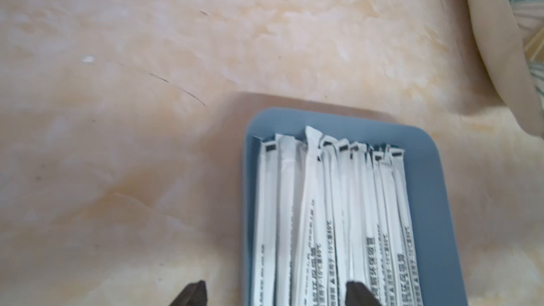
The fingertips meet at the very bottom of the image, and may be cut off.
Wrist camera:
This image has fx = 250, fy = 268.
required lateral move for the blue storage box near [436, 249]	right
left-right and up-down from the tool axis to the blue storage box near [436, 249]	right 5.8 in and down 3.2 in
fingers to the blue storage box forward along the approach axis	3.9 in
